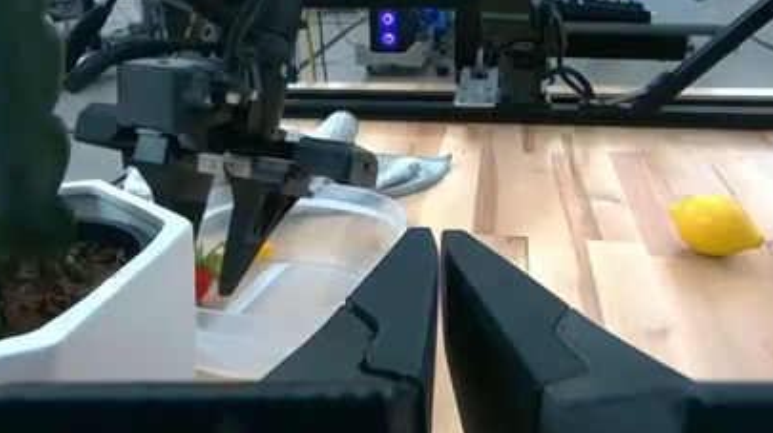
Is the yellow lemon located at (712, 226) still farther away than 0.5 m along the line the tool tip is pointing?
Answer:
No.
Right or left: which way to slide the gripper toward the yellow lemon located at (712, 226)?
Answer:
To center on the yellow lemon located at (712, 226), the arm must translate right.
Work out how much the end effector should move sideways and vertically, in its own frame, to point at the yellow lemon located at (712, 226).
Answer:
The in-plane displacement from the gripper axis to the yellow lemon located at (712, 226) amounts to 0.242 m right and 0.161 m down.
